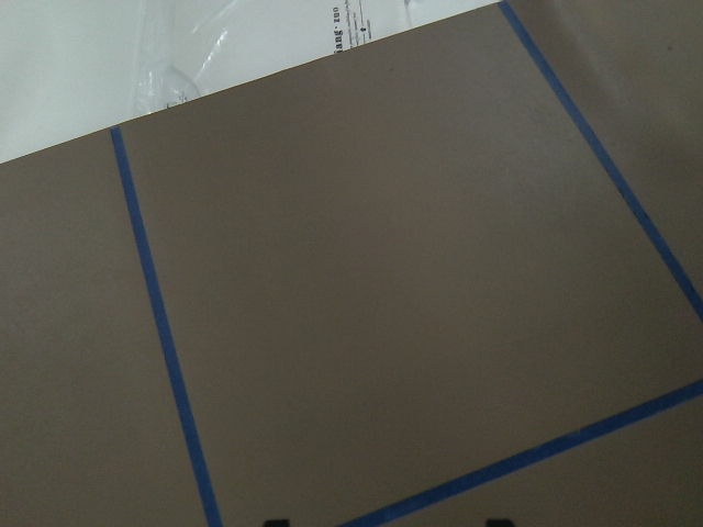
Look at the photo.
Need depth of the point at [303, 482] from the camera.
That's 36.5 cm.
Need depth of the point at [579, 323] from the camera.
That's 39.4 cm.
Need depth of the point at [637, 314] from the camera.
That's 39.4 cm.
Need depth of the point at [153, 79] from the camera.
That's 61.2 cm.
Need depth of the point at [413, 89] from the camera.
That's 47.8 cm.
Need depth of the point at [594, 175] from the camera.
That's 43.8 cm.
